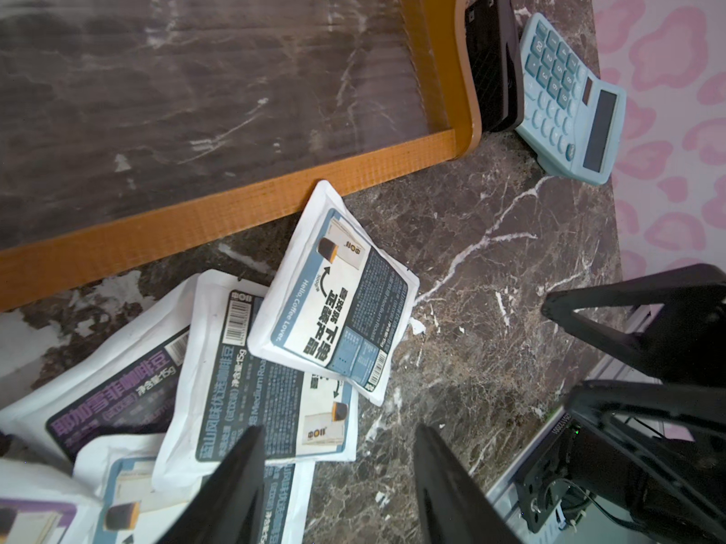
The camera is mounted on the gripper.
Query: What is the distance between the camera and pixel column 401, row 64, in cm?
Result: 23.4 centimeters.
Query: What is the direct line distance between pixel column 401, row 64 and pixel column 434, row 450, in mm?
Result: 244 millimeters.
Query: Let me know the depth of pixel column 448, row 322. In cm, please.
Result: 27.2 centimeters.
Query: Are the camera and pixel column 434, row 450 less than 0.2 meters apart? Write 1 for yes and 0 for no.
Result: 1
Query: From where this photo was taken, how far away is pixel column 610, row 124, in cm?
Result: 35.0 centimeters.
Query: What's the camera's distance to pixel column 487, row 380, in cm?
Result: 30.5 centimeters.
